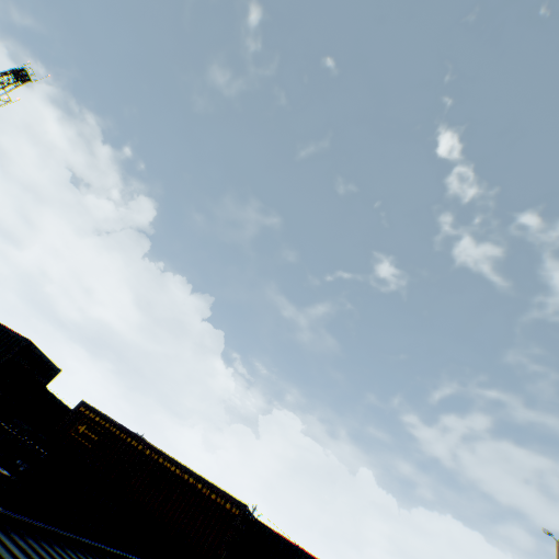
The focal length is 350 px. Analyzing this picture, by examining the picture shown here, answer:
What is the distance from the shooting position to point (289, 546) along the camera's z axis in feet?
56.8

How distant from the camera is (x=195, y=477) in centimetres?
1756

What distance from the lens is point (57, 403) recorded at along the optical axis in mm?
30789

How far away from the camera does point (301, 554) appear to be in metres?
17.1

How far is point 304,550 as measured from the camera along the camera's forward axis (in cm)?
1715

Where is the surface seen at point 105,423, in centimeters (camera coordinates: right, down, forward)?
(-1027, 860, 1997)

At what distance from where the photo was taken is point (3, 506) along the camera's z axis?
1690 cm

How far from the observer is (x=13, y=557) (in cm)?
328

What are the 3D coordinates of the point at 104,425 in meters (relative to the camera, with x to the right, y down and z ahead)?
(-10.30, 8.69, 19.89)

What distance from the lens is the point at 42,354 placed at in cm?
1536

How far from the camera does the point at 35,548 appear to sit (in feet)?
12.6

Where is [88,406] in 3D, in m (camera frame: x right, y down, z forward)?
(-11.79, 7.89, 20.82)
